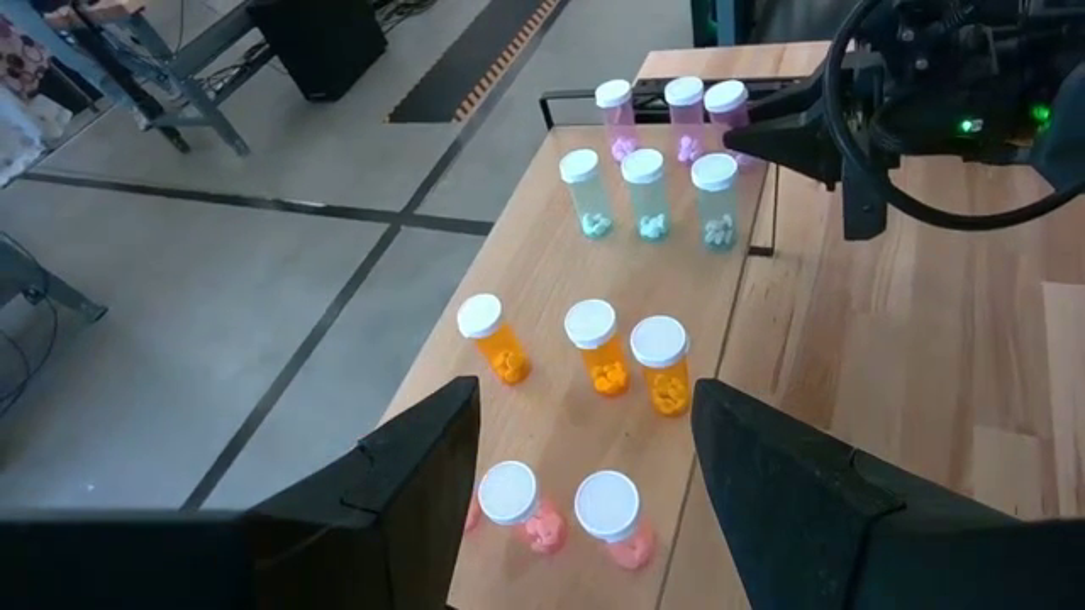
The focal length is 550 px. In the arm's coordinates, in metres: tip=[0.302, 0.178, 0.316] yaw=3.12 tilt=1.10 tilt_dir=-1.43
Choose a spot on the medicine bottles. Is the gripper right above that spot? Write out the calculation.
Medicine bottles: pixel (595, 346)
Going straight down, the gripper lands: below the image
Offset right in the image ≈ -0.023 m
Offset up in the image ≈ 0.115 m
Image right, in the arm's axes = (cos(yaw), sin(yaw)) = (cos(3.12), sin(3.12)) = (-1.000, 0.022)
Image up, in the arm's axes = (-sin(yaw), cos(yaw)) = (-0.022, -1.000)
Move = offset right · image right + offset up · image up = -0.023 · (-1.000, 0.022) + 0.115 · (-0.022, -1.000) = (0.020, -0.116) m
New position = tip + move = (0.302, 0.178) + (0.020, -0.116) = (0.322, 0.062) m
Distance to move = √(0.020² + (-0.116)²) = 0.118 m
Lined up (within 0.02 m)? 0.118 ≥ 0.02, so no
